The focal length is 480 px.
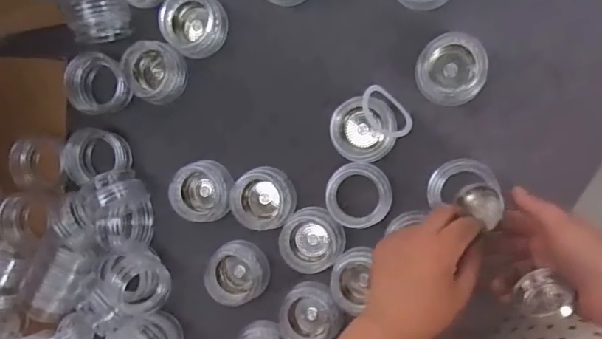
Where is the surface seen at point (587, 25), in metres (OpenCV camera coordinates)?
(0.257, -0.129, 0.432)

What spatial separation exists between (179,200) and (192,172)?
1.27 inches

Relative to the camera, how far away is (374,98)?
46.3 cm

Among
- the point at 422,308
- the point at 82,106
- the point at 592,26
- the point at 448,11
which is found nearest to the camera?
the point at 422,308

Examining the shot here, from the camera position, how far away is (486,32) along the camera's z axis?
467 mm

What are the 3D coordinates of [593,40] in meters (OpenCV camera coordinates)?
(0.261, -0.115, 0.430)

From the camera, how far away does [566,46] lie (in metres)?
0.436

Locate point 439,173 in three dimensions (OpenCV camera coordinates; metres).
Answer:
(0.134, 0.005, 0.467)

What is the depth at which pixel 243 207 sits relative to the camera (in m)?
0.499

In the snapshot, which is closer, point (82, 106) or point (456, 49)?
point (456, 49)

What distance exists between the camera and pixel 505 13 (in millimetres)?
457

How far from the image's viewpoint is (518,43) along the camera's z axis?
0.454 m

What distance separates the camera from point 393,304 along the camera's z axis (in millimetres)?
353

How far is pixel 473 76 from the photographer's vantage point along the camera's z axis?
1.471 feet

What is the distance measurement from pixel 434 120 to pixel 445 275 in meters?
0.174

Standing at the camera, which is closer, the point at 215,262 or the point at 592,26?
the point at 592,26

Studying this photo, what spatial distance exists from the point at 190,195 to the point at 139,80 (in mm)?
134

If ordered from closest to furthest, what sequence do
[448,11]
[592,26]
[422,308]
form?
[422,308], [592,26], [448,11]

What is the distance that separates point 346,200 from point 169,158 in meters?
0.207

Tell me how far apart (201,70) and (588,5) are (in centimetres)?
38.0

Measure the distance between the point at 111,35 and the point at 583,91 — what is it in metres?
0.467

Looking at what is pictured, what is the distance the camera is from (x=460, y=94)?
452 mm

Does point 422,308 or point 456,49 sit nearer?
point 422,308
